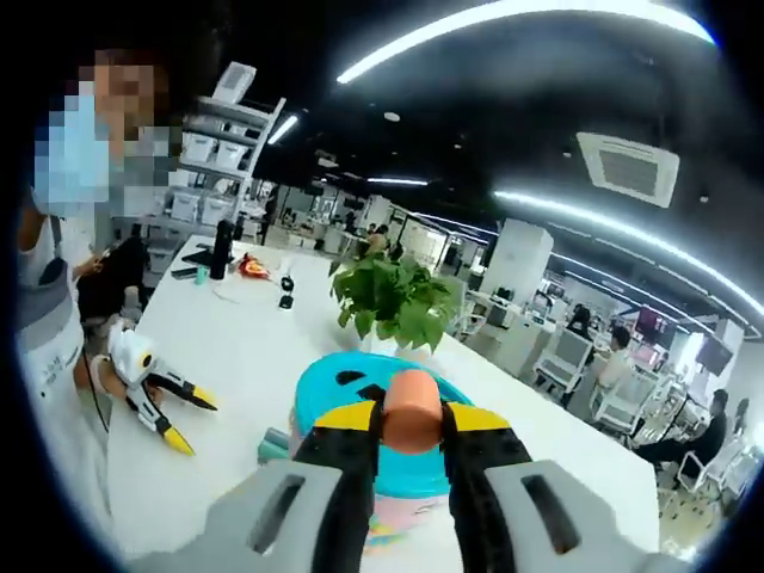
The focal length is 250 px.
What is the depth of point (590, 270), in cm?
459.5
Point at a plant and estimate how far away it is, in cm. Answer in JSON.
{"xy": [412, 305], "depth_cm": 59.9}
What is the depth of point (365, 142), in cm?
395.4
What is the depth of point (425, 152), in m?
3.681
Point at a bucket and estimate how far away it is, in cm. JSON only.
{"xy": [412, 486], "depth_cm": 14.1}
